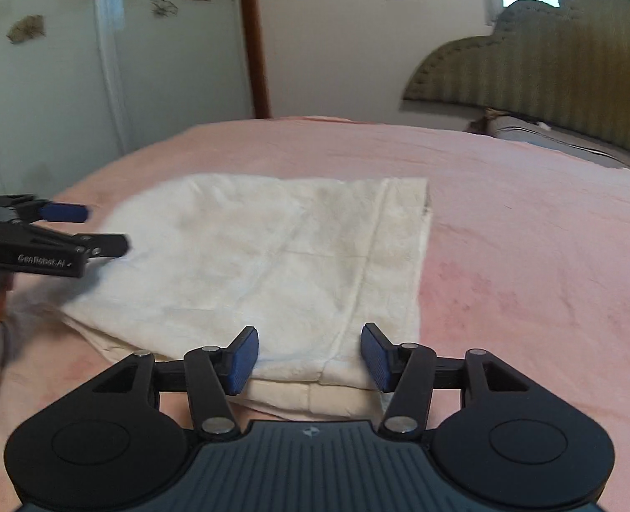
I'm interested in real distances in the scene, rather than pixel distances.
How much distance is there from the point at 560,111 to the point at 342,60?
1.036 meters

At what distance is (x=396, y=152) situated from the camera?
48.1 centimetres

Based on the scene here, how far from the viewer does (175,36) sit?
0.963 metres

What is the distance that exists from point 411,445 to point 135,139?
4.075ft

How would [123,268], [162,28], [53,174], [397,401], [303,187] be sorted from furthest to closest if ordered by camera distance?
1. [162,28]
2. [53,174]
3. [303,187]
4. [123,268]
5. [397,401]

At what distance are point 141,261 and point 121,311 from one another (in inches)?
2.54

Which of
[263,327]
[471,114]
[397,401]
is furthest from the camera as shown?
[471,114]

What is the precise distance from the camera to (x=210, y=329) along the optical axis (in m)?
0.163

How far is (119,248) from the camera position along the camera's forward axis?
0.215 meters

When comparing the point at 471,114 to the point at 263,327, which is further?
the point at 471,114

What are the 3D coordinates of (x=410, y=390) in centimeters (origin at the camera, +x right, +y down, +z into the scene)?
(2.4, 3.4, 7.1)

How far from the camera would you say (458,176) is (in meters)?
0.393

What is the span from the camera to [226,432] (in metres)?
0.055

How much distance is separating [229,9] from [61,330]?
162.4cm

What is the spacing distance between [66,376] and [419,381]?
23.7cm

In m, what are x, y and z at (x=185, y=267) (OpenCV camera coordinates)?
(-0.098, 0.009, 0.222)

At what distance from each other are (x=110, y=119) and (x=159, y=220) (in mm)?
892

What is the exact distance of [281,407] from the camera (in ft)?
0.448

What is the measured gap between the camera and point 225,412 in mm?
62

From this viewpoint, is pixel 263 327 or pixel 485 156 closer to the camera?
pixel 263 327

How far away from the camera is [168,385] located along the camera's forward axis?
8.4 cm

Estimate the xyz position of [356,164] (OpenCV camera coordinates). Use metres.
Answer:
(0.061, -0.135, 0.446)

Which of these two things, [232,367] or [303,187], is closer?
[232,367]
